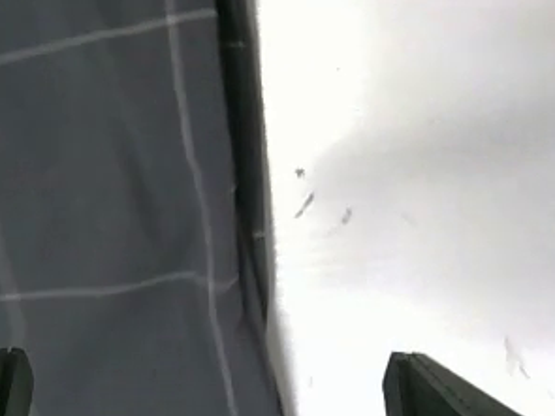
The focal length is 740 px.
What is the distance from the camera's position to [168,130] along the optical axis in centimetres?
25.0

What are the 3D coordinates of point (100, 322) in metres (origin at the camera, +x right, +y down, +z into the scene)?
(-0.068, 0.044, 0.276)

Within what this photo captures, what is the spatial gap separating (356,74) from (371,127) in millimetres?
17

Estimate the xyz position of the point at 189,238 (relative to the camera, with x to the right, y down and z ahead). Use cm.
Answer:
(-3.1, 1.1, 25.6)

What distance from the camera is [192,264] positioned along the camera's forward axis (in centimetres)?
25.8

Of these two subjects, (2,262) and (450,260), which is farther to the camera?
(2,262)

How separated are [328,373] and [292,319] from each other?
2.4 cm

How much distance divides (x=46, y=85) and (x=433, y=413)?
0.623ft

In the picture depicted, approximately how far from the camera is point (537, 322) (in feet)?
0.798

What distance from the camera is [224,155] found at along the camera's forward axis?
245 mm

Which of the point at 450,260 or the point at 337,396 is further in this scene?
the point at 337,396

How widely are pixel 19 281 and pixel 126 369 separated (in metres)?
0.054

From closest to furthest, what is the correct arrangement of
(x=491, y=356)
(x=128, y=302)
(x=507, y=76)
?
1. (x=507, y=76)
2. (x=491, y=356)
3. (x=128, y=302)

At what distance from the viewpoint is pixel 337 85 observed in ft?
0.791

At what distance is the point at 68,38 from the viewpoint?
9.95 inches

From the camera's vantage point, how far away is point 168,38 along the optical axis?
24.3cm

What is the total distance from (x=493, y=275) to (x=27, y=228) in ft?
0.552

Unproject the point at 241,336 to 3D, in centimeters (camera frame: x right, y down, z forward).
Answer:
(-1.3, 4.6, 26.0)

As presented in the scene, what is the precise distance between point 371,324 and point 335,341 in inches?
0.57

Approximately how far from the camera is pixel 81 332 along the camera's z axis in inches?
11.00

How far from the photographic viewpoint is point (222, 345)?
0.863ft

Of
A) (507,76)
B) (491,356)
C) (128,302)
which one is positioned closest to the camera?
(507,76)
